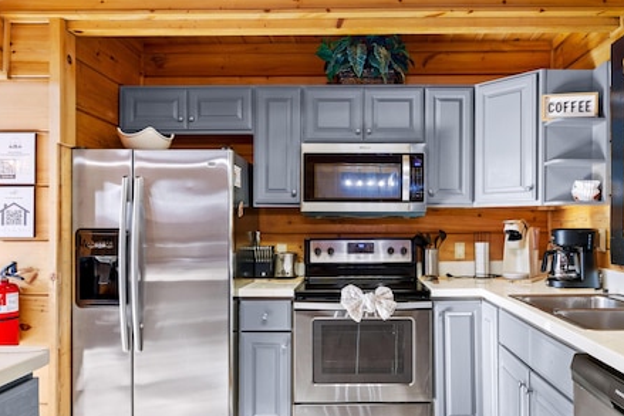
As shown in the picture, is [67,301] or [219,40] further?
[219,40]

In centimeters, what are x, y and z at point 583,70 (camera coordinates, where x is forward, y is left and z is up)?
(269, -154, 78)

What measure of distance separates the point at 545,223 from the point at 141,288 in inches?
102

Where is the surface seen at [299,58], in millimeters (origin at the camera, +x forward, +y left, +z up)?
(3510, 77, 1035)

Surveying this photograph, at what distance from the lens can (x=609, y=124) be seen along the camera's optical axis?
8.01 ft

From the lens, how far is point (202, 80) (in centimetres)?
359

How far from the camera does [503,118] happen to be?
2798mm

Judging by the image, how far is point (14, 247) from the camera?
106 inches

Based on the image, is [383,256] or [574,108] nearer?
[574,108]

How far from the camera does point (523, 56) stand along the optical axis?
335cm

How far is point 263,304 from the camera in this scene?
2737 mm

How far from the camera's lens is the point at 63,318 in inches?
105

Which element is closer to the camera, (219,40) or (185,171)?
(185,171)

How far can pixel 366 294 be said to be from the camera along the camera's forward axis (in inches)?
104

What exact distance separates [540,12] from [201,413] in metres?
2.74

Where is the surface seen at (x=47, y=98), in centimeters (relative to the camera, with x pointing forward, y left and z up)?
(273, 136, 56)

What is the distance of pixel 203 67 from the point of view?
11.8 ft

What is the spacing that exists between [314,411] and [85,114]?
2.09 meters

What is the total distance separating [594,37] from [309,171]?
1806 mm

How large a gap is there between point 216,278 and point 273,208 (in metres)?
0.81

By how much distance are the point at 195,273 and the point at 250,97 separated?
3.84 ft
